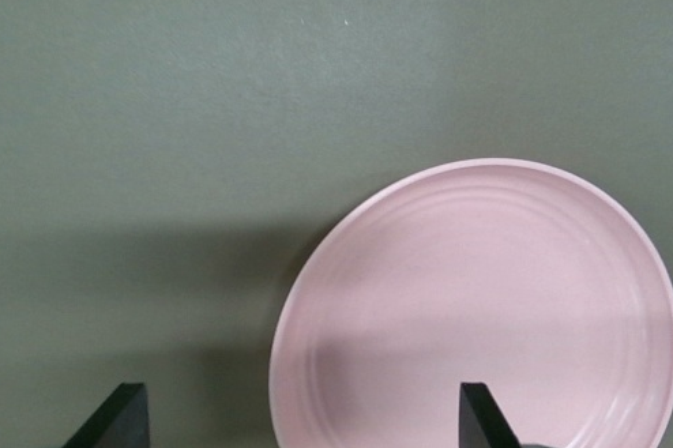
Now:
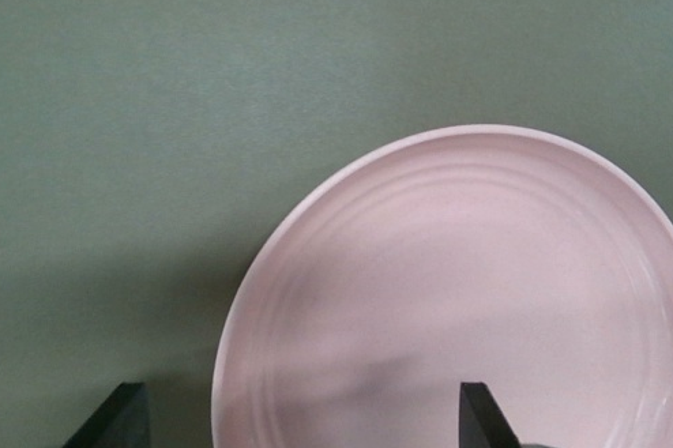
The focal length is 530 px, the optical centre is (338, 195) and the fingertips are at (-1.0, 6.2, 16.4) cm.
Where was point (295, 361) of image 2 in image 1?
[337, 327]
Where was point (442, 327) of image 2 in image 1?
[458, 317]
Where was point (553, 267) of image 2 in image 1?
[558, 282]
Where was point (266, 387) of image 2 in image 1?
[312, 346]
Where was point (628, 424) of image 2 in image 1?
[599, 420]
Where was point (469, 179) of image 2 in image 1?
[499, 200]
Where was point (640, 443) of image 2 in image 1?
[607, 436]
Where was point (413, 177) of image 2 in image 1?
[454, 192]
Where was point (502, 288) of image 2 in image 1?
[512, 292]
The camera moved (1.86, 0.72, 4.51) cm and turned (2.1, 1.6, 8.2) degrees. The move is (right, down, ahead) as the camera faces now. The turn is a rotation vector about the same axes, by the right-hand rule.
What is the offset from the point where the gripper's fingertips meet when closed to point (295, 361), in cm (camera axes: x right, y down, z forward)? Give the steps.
Match in image 1: (337, 327)
Lens distortion: small
Without the rotation = (337, 327) rotated by (-2.1, -1.6, -8.2) degrees = (343, 348)
Disparity in x = 343 - 295 = 48 px
Pixels from centre = 343 - 338 = 5 px
Depth = (focal length * move right - pixels from centre * move ahead) / disparity = (530 * 1.86 - 5 * 4.51) / 48 = (985.8 - 22.55) / 48 = 963.25 / 48 = 20.1 cm
Right of the camera = (x - centre x) * depth / focal length = (295 - 338) * 20.1 / 530 = -1.6 cm
Down from the camera = (y - centre y) * depth / focal length = (361 - 195) * 20.1 / 530 = 6.3 cm
From the fingertips = (right, down, depth) - fingertips = (-1.6, 6.3, 20.1) - (-1.0, 6.2, 16.4) = (-0.6, 0.1, 3.7) cm
If I closed now, would that point be between the fingertips? no
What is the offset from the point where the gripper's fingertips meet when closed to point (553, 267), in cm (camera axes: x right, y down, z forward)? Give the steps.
Match in image 1: (558, 282)
Lens distortion: small
Without the rotation = (558, 282) rotated by (-2.1, -1.6, -8.2) degrees = (553, 270)
Disparity in y = 270 - 267 = 3 px, too small to triangulate
Depth ≈ 21.9 cm
Right of the camera = (x - centre x) * depth / focal length = (553 - 338) * 21.9 / 530 = 8.9 cm
Down from the camera = (y - centre y) * depth / focal length = (267 - 195) * 21.9 / 530 = 3.0 cm
From the fingertips = (right, down, depth) - fingertips = (8.9, 3.0, 21.9) - (-1.0, 6.2, 16.4) = (9.9, -3.2, 5.5) cm
If I closed now, would that point be between the fingertips? no
